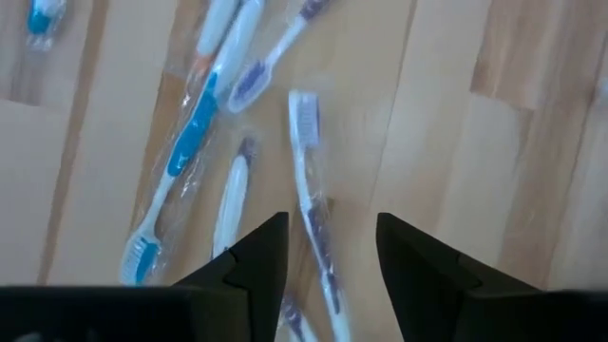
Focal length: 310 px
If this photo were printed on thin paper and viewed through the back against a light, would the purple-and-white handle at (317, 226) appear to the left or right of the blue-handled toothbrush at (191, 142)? left
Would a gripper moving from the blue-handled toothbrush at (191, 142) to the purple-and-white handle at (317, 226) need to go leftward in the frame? no
